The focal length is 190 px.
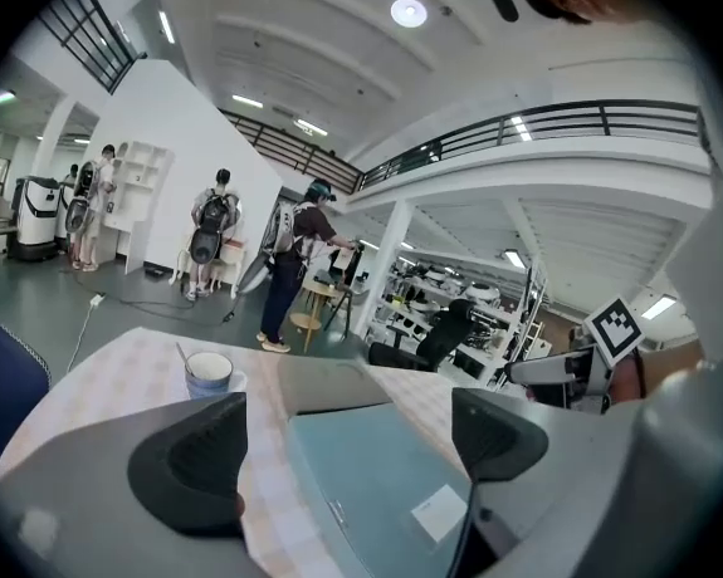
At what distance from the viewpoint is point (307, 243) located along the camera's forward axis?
5.317 ft

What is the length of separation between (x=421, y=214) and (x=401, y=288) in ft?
5.42

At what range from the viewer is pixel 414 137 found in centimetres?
447.8

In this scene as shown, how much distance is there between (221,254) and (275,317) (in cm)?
152.8

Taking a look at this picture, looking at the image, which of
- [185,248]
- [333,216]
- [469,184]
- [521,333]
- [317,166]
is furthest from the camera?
[333,216]

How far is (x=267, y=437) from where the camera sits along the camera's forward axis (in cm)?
24.1

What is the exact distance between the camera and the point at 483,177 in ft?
5.67

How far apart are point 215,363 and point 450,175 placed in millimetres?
2810

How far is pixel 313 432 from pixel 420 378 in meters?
0.57

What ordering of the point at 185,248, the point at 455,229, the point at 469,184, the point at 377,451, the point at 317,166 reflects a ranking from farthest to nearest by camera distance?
the point at 317,166 → the point at 455,229 → the point at 185,248 → the point at 469,184 → the point at 377,451

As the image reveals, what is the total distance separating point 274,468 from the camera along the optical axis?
195 millimetres

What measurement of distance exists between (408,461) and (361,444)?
0.270ft

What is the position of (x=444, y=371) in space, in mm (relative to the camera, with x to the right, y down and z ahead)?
(929, 906, 1906)

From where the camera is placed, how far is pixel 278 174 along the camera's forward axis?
3920 mm

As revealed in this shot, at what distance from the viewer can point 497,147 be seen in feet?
4.96

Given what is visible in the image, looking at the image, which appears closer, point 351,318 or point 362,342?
point 362,342

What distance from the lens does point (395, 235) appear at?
9.611 feet

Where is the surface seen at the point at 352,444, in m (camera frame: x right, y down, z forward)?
(-0.012, 0.241, 0.241)

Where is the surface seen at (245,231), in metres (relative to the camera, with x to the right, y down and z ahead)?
(-1.877, -0.959, 2.752)

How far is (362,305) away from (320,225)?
173.7cm

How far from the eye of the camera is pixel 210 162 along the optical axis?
7.012 feet

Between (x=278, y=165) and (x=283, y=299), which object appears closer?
(x=283, y=299)
